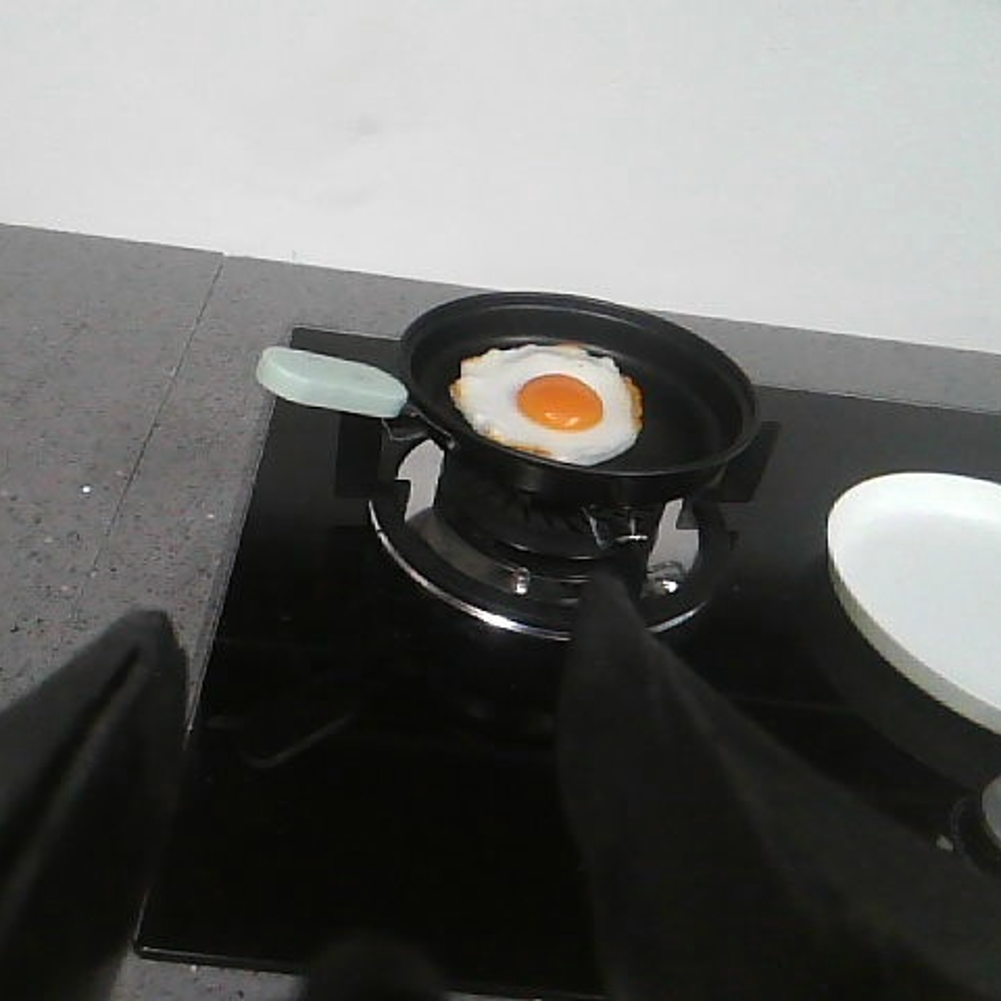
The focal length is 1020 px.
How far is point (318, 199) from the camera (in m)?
0.708
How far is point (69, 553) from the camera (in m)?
0.465
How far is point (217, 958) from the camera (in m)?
0.321
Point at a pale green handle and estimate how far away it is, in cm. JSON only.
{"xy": [303, 376], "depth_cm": 38.2}
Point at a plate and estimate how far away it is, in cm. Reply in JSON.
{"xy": [943, 562], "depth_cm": 52.2}
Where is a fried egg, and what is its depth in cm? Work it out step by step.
Pixel: (557, 401)
Edges: (457, 404), (641, 404)
Apparent span = 641 - 457 = 184 px
Actual span: about 8.8 cm
Depth = focal length * actual span / apparent span = 1020 * 8.8 / 184 = 48.8 cm
